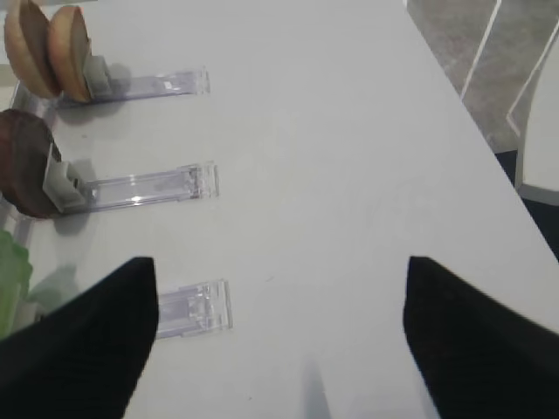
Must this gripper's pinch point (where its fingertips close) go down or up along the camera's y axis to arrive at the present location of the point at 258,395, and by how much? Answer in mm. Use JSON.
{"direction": "down", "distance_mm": 111}

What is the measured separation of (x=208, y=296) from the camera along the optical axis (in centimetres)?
33.6

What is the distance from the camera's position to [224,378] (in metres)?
0.301

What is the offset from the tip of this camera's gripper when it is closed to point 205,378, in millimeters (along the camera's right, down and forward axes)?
(-53, 103, 179)

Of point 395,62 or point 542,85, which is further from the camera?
point 542,85

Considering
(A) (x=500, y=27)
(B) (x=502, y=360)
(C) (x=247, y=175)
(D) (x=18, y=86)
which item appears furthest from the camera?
(A) (x=500, y=27)

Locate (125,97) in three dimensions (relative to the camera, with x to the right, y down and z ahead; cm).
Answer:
(-17.4, -11.0, 47.6)

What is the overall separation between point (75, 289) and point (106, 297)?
0.945ft

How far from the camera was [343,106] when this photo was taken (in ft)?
1.508

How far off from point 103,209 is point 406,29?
16.44 inches

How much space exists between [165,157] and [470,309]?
0.375 meters

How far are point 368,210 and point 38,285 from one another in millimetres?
281

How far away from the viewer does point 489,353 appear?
0.257ft

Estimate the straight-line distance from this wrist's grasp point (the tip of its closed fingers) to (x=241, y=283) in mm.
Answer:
227

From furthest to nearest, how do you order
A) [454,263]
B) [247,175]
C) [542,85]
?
[542,85], [247,175], [454,263]

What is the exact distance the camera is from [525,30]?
172.8cm

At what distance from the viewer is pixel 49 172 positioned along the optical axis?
356 mm

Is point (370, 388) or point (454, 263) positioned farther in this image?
point (454, 263)

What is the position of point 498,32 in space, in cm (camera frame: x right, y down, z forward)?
(86.1, -65.2, 171.3)

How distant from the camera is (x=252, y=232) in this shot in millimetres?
370

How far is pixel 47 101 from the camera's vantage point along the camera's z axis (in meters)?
0.472

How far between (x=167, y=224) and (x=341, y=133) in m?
0.194

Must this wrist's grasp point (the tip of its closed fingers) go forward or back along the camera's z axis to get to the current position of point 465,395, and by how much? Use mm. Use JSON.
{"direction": "back", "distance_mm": 35}

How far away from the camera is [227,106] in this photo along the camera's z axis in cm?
46.5

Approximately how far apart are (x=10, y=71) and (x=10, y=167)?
0.214 metres

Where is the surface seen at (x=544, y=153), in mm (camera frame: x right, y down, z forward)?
(293, -48, 480)

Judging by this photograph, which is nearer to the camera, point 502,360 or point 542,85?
point 502,360
